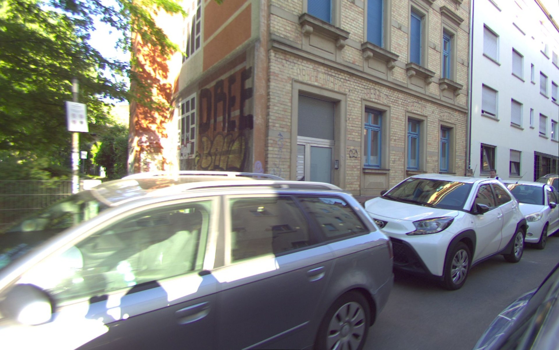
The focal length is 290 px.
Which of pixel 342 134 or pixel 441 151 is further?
pixel 441 151

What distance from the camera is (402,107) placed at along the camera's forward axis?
9.58 metres

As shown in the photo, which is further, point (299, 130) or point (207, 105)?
point (207, 105)

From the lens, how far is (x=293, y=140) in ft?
22.5

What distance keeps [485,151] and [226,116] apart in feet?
50.7

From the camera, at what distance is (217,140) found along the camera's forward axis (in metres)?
8.09

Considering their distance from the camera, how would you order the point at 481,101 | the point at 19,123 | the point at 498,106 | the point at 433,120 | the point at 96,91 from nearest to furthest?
1. the point at 96,91
2. the point at 19,123
3. the point at 433,120
4. the point at 481,101
5. the point at 498,106

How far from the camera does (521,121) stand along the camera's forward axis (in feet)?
55.2

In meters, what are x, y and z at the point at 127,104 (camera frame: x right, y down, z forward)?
(-3.40, -1.48, 6.62)

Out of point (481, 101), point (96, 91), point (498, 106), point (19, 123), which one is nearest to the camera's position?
point (96, 91)

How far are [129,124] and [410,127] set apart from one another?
37.5 feet

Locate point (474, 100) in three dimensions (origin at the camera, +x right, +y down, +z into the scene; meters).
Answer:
(8.77, -3.01, 12.74)

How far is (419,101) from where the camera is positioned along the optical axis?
10152 millimetres

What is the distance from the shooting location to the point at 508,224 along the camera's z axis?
4.91m

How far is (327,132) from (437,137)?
5.48 meters

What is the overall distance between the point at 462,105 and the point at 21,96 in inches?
563

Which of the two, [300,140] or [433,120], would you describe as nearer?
[300,140]

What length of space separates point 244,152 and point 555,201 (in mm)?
7425

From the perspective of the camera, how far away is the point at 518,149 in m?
16.5

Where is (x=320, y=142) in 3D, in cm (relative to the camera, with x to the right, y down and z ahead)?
(119, -76, 774)

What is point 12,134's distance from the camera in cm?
693

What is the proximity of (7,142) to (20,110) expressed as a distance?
2.70ft

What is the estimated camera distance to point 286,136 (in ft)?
22.3
